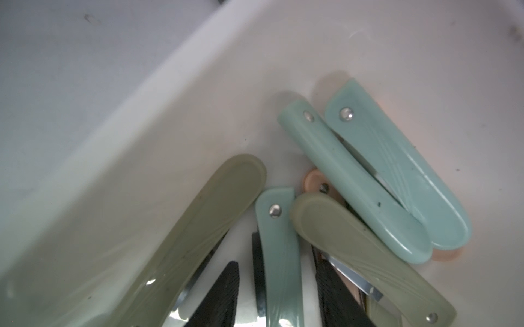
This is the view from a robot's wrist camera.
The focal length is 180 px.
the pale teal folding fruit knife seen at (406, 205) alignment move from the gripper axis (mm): 64 to the right, 33 up
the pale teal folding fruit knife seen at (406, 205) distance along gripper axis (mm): 7
